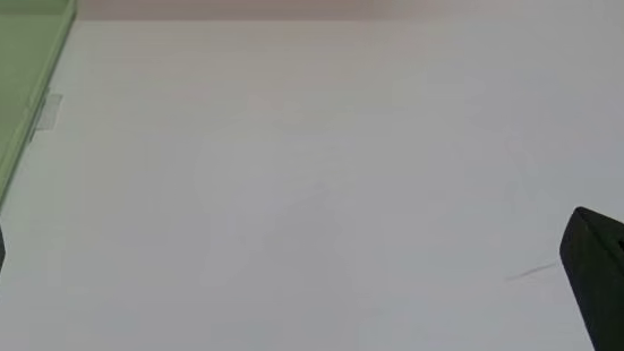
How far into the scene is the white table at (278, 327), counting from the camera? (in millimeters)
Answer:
The depth is 244 millimeters.
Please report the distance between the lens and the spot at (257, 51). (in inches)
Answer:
I'd estimate 16 inches.
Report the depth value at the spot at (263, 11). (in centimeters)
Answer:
Roughly 44 centimeters.
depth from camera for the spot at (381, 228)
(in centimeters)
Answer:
Around 29 centimeters.
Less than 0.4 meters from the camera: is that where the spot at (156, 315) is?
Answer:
Yep
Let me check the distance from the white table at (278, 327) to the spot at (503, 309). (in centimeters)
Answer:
About 8 centimeters.
